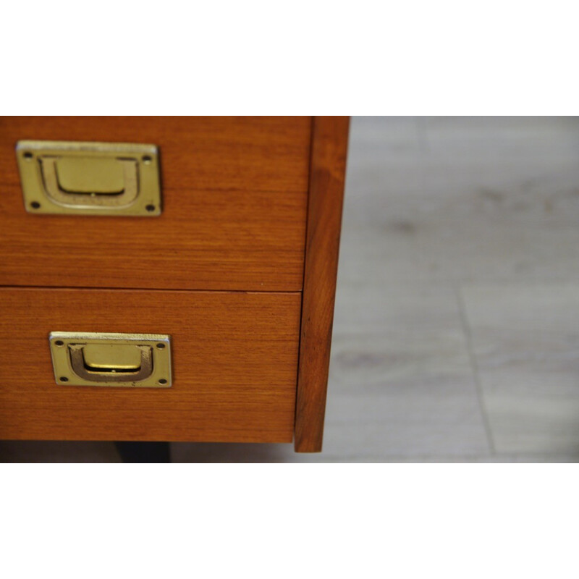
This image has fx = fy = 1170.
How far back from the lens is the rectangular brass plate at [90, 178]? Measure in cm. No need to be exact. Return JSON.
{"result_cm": 73}
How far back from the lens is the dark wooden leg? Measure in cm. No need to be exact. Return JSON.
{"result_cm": 102}
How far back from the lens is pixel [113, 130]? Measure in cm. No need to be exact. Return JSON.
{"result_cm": 72}
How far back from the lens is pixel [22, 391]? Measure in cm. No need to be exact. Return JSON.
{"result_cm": 83}
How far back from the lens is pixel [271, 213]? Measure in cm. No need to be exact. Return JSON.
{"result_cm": 75}
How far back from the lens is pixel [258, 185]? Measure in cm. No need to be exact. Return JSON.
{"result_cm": 74}
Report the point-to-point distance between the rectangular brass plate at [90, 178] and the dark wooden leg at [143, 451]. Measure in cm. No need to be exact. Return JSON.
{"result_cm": 35}
